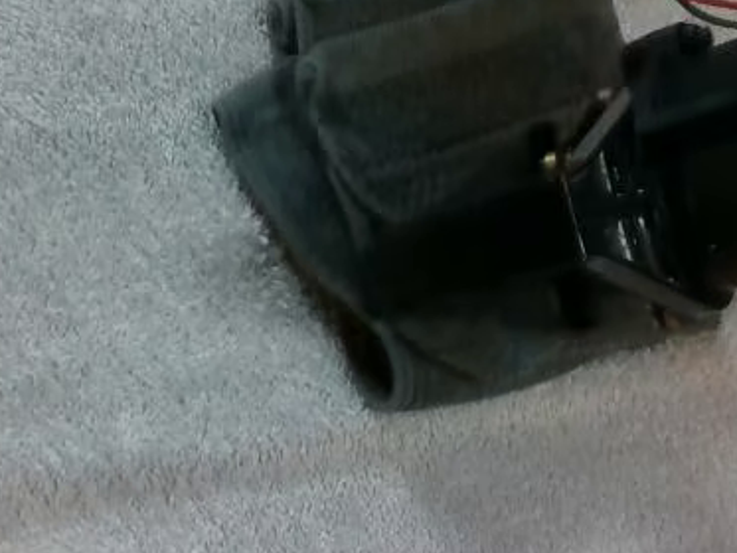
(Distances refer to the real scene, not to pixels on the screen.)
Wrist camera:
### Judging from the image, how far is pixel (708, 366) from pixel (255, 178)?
around 0.188 m

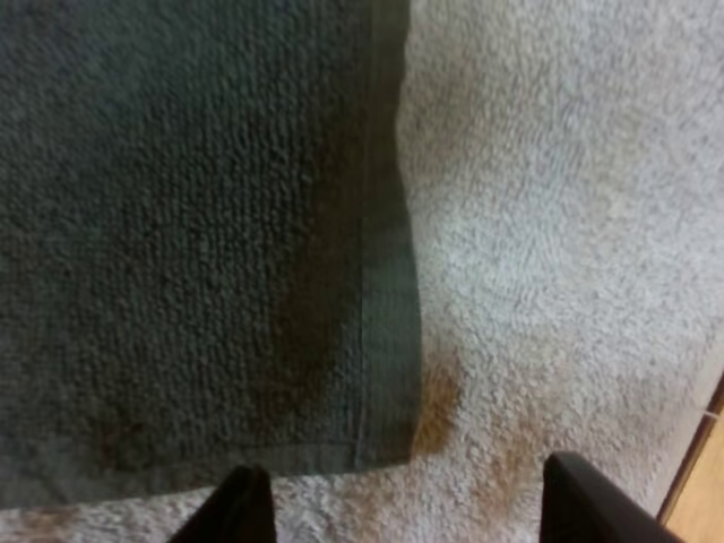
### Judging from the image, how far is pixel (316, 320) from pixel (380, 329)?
around 0.014 m

